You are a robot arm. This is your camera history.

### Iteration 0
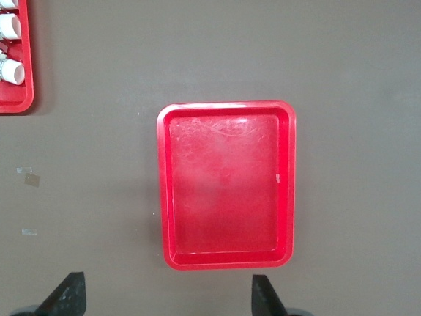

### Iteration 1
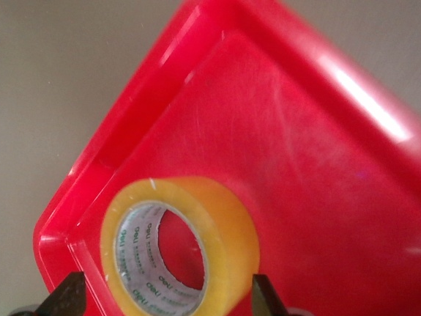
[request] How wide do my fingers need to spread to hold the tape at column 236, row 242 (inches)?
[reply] about 4.4 in
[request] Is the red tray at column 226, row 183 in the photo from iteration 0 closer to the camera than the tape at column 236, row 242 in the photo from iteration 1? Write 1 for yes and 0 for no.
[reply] 0
